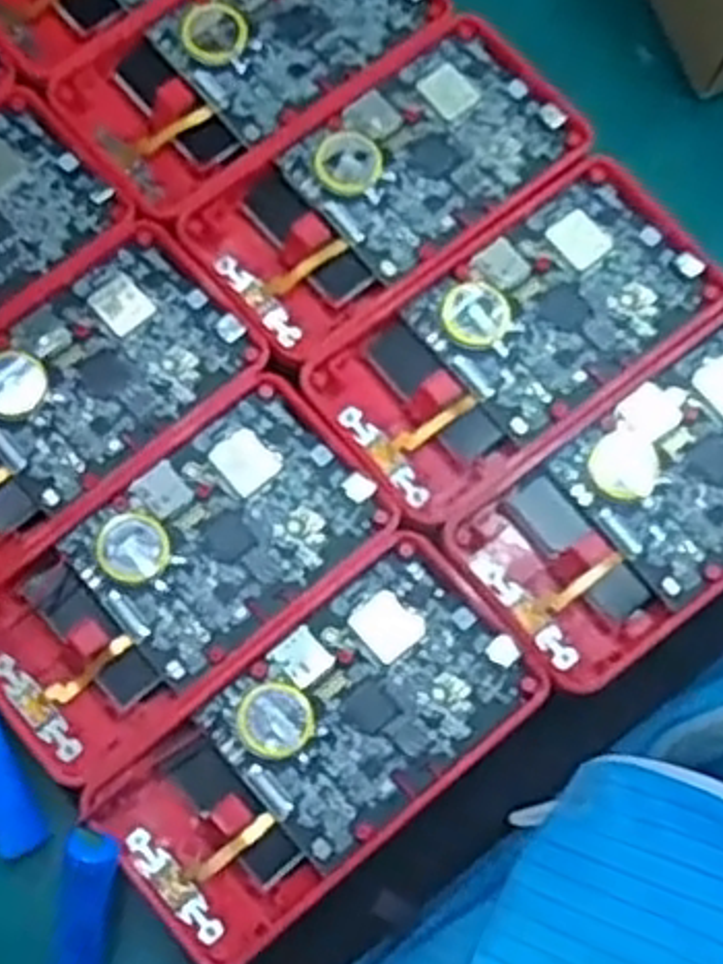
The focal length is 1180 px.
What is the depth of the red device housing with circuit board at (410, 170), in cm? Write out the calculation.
Edges: (233, 293), (537, 74)
Actual size ≈ 11.6 cm
Size in pixels = √((537 − 233)² + (293 − 74)²) = 375 px
Distance = focal length × actual size ÷ size in pixels = 1180 × 11.6 ÷ 375 = 36.5 cm
